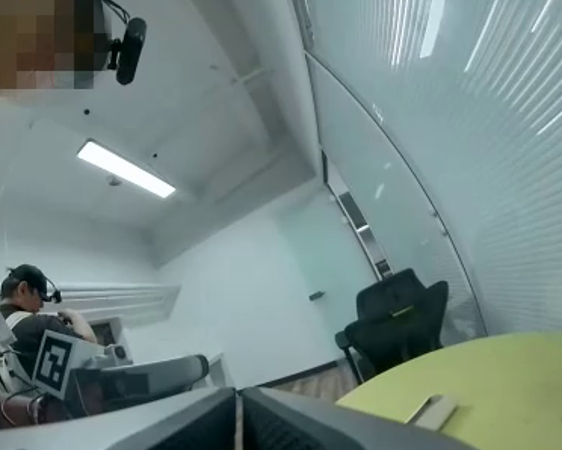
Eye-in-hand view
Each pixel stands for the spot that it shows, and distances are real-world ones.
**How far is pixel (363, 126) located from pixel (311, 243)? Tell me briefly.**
My estimate is 2.01 meters.

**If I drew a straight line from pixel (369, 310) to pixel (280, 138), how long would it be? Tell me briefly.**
About 3.25 meters, straight-line.

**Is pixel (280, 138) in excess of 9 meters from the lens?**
No.

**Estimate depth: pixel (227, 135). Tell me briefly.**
The depth is 3.18 meters.

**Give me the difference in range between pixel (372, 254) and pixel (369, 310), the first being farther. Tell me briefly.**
Something like 1.99 meters.

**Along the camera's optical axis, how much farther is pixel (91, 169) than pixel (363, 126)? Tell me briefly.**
About 0.90 meters further away.

